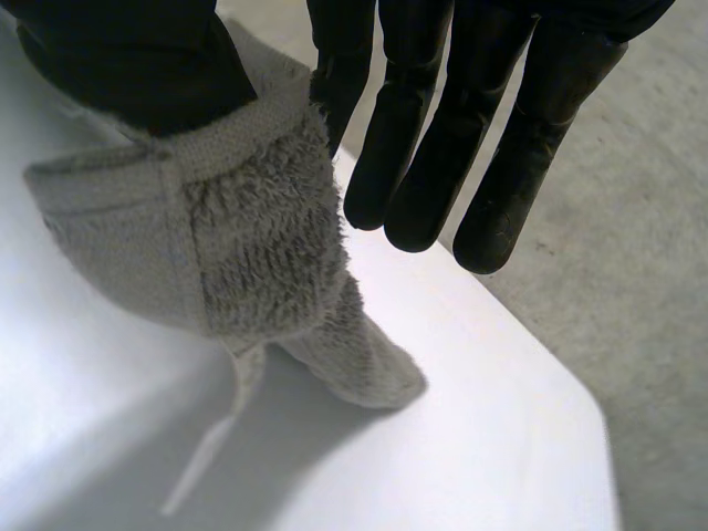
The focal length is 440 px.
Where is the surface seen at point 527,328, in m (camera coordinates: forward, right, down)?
(0.687, 0.280, 0.105)

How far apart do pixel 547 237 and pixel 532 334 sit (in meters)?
0.156

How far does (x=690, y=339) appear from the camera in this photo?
59.6 cm

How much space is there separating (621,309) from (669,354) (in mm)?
89

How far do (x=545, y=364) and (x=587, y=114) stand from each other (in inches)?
14.22

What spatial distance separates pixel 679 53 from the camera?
1.741 ft

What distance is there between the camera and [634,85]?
558 mm

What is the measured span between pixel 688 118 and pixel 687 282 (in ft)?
0.702

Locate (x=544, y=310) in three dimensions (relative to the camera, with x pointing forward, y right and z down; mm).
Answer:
(674, 302, 75)

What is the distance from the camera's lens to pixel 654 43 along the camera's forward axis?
21.24 inches

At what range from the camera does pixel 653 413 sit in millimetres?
642

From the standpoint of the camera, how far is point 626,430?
0.663 m

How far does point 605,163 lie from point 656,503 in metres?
0.528

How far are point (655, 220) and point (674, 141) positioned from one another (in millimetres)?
104

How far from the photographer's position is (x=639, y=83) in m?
0.555

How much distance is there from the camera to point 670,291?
1.949 ft

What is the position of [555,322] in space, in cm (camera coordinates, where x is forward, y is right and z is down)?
(67.1, 31.8, 9.4)

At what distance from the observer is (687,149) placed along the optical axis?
21.64 inches
